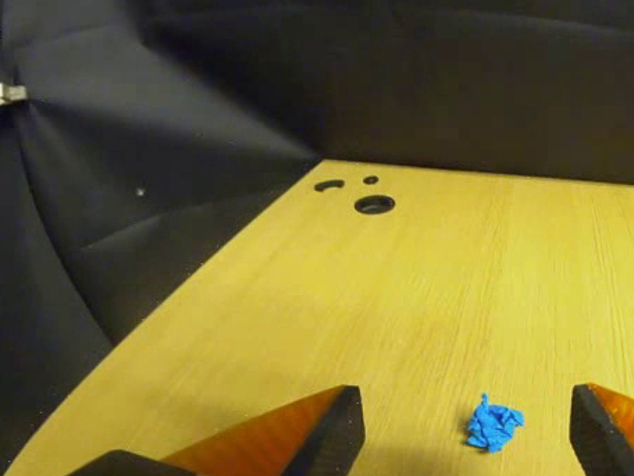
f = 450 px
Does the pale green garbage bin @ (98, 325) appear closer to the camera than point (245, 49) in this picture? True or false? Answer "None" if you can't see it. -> None
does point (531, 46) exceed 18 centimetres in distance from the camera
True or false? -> true
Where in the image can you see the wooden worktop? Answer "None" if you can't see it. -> (459, 269)
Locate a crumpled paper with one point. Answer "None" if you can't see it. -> (492, 423)
